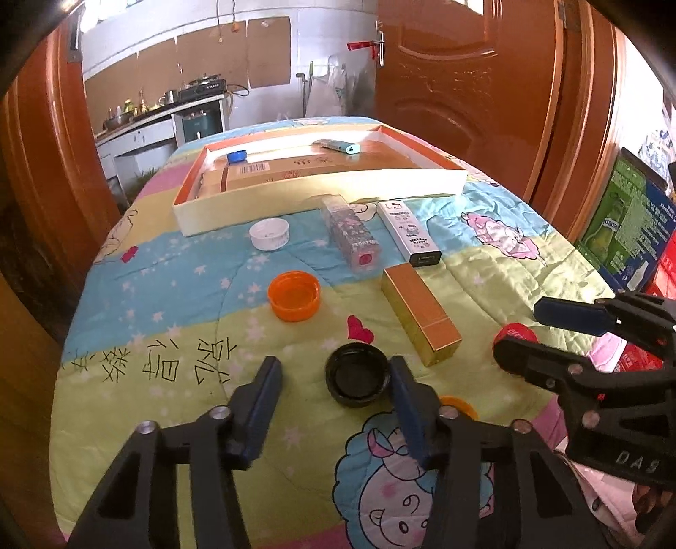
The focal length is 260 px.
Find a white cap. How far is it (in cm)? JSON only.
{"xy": [268, 235], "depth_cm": 18.4}
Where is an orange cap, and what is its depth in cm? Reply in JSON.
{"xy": [294, 300], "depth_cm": 14.9}
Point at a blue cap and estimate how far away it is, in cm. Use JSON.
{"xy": [235, 157], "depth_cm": 31.8}
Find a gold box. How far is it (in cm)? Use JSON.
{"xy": [435, 338], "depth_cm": 11.9}
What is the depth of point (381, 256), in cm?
18.4
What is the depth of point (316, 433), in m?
0.105
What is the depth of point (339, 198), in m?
0.211
